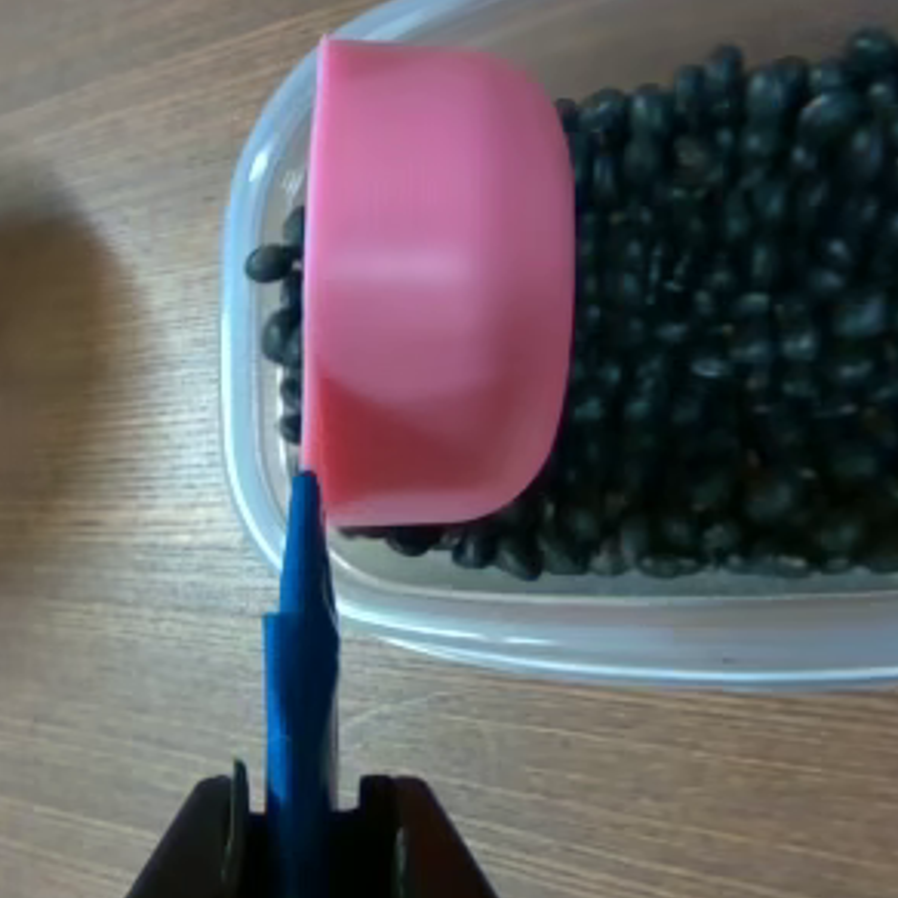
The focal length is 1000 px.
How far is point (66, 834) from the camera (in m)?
0.304
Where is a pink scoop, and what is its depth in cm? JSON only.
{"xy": [441, 186], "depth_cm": 12.7}
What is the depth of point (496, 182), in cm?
12.9
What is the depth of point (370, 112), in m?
0.130
